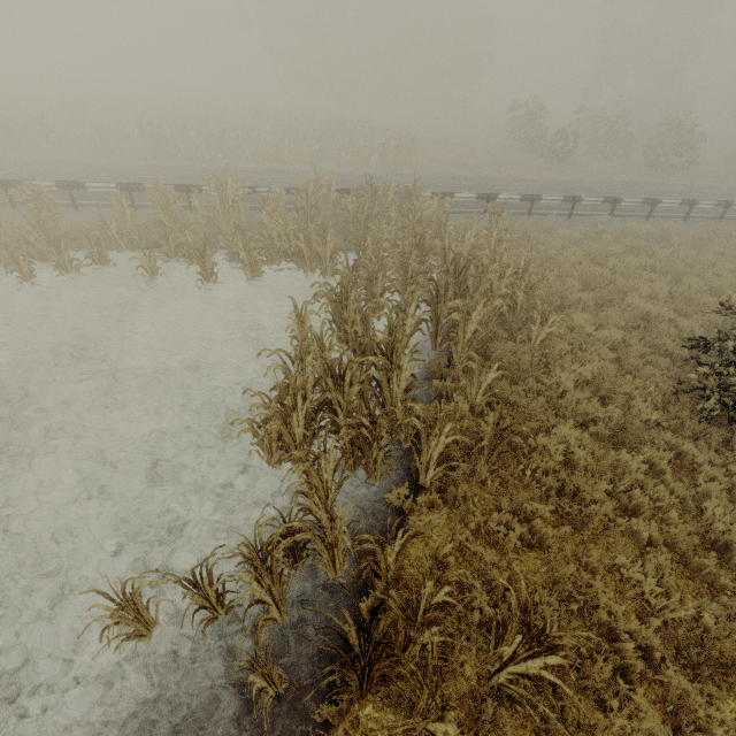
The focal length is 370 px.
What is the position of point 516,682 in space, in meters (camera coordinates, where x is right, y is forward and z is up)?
(1.59, 3.92, -3.35)

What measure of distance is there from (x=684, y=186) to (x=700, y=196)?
253 cm

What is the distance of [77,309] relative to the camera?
32.8 ft

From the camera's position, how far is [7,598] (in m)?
4.59

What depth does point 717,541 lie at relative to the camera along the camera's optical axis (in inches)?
200

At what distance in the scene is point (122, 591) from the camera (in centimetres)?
363

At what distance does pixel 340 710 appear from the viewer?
3529 millimetres

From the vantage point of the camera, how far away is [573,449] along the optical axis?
19.6 feet

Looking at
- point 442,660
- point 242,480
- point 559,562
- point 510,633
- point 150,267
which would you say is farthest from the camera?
point 150,267

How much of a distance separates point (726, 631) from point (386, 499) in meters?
3.88

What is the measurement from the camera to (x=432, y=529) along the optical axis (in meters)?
4.97

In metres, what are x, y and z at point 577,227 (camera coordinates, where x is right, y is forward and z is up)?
(8.49, 14.88, 5.70)

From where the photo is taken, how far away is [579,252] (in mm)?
12836

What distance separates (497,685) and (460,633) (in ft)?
1.88

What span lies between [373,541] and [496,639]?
1.62m

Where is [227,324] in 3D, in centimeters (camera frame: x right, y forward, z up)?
(-376, 981, 115)

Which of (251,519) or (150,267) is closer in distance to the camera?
(251,519)

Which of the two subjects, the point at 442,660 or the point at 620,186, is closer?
the point at 442,660

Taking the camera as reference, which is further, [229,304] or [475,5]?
[475,5]

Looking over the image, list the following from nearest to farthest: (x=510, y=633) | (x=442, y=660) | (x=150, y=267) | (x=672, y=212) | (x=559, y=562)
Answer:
(x=510, y=633), (x=442, y=660), (x=559, y=562), (x=150, y=267), (x=672, y=212)

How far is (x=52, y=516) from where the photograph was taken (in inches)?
216
